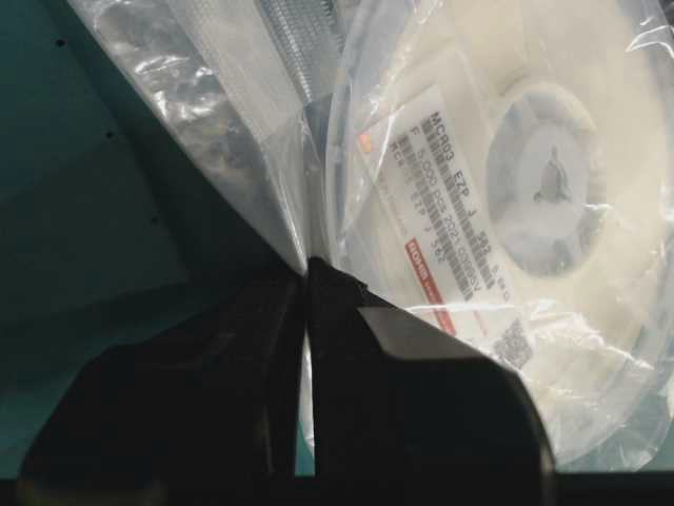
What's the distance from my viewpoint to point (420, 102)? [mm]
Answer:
Estimated at 166 mm.
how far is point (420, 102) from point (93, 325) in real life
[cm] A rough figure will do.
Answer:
Around 10 cm.
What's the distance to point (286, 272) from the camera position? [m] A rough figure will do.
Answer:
0.15 m or so.
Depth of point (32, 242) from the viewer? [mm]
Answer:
It's roughly 109 mm from the lens.
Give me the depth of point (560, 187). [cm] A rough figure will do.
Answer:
19 cm or so.
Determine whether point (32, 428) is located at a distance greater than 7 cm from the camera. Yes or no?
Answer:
Yes.
